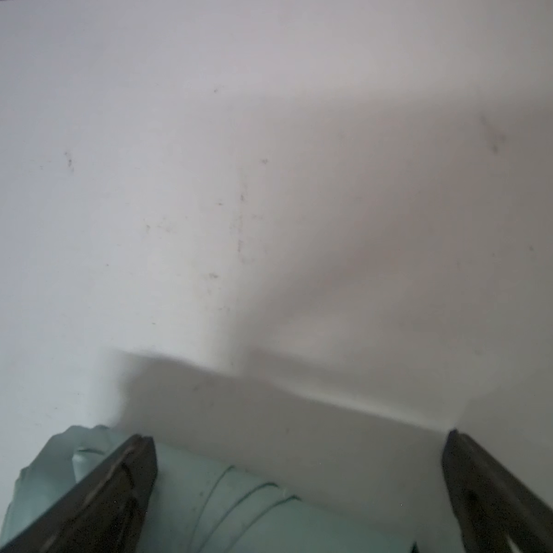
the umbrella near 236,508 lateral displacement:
18 millimetres to the left
